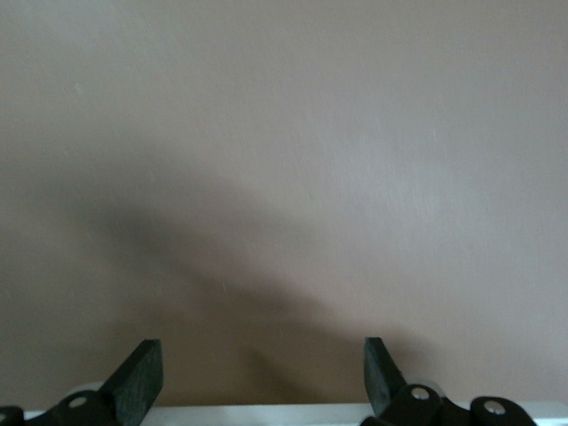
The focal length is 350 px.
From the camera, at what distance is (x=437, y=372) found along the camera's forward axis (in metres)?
0.215

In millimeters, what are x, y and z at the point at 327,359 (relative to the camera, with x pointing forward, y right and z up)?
(213, 26, -89)

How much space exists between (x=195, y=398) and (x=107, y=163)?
153mm

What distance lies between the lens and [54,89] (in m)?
0.195

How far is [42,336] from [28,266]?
44 mm

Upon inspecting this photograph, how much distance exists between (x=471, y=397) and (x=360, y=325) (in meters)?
0.087

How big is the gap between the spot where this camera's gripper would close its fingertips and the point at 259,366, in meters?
0.057

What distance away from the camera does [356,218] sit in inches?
8.08

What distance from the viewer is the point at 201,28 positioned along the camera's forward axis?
7.62 inches

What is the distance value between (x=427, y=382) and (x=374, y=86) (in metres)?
0.178

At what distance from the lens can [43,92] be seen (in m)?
0.195

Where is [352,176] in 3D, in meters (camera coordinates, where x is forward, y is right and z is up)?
(0.203, 0.039, 0.024)

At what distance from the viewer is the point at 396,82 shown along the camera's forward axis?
0.199 m

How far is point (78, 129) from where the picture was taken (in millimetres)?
197

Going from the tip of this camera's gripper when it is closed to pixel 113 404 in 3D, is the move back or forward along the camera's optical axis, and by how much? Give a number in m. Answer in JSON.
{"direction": "back", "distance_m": 0.052}

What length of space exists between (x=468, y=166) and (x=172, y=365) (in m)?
0.216

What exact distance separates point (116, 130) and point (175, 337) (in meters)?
0.128

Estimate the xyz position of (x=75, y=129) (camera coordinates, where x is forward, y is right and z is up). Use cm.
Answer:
(19.7, -12.2, 5.1)

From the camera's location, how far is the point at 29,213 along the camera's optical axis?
20.1 centimetres

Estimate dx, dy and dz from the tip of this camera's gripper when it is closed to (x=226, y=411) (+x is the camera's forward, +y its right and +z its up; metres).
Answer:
(0.010, -0.020, -0.037)

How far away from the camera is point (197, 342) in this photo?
21.0cm

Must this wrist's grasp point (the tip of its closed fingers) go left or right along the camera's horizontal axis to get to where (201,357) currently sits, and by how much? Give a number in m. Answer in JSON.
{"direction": "left", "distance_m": 0.042}
